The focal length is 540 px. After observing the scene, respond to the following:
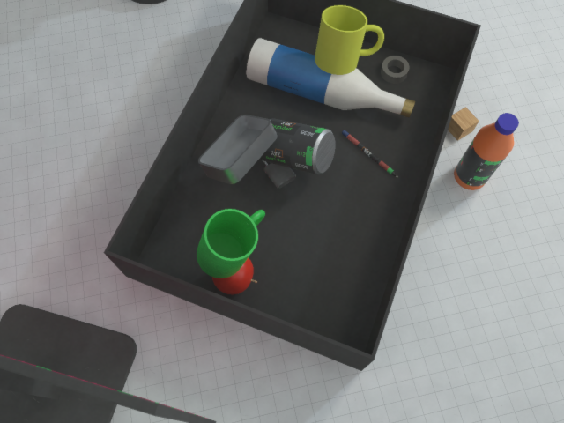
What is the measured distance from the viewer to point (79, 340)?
0.817 m

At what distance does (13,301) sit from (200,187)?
1.142ft

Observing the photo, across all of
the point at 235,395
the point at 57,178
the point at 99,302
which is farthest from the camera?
the point at 57,178

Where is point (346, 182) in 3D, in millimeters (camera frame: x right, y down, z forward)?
(112, -50, 930)

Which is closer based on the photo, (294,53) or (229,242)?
(229,242)

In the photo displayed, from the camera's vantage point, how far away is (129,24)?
107.3cm

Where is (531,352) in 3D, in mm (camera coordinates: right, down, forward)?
(382, 216, 819)

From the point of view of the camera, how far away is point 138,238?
84.8 cm

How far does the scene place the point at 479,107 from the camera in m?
0.995

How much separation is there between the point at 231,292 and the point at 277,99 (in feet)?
1.267

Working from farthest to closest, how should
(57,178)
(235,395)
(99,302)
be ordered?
(57,178)
(99,302)
(235,395)

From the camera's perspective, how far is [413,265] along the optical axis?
0.874 metres

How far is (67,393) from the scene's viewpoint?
30.97 inches

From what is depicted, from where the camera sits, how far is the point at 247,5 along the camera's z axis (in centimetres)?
95.2

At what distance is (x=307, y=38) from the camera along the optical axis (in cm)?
105.5

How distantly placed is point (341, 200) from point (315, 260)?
0.117 m

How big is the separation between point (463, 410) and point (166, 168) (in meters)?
0.581

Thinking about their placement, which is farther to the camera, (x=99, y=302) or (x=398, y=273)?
(x=99, y=302)

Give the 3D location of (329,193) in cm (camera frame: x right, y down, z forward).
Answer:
(8.1, -3.1, 92.2)

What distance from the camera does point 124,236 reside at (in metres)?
0.795

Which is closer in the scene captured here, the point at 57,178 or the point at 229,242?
the point at 229,242

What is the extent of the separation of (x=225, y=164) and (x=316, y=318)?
0.922 feet

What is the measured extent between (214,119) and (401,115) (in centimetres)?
33.6
